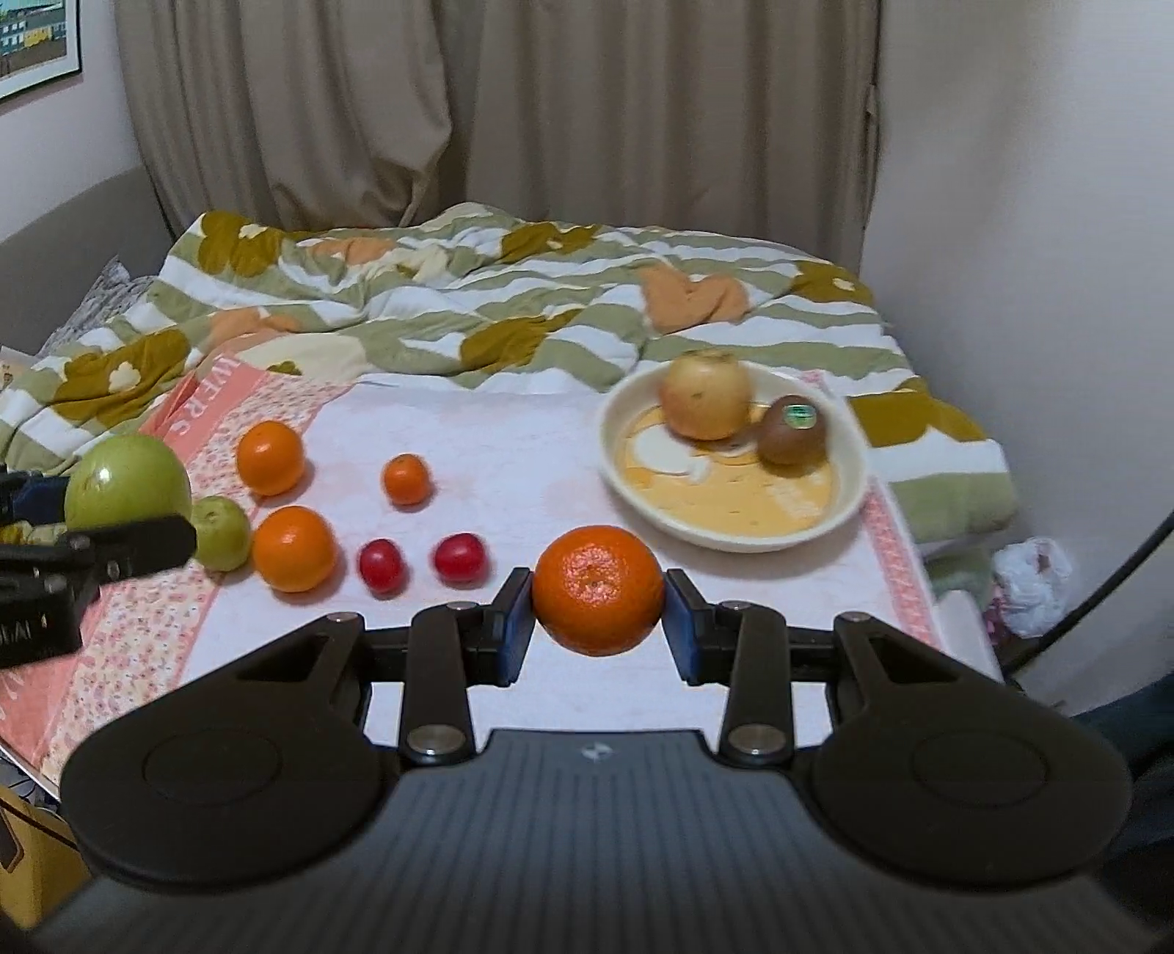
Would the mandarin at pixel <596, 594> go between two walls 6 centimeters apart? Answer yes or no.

Yes

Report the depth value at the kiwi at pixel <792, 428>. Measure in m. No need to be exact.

0.37 meters.

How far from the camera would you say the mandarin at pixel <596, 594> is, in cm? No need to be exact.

Somewhere near 13 centimeters.

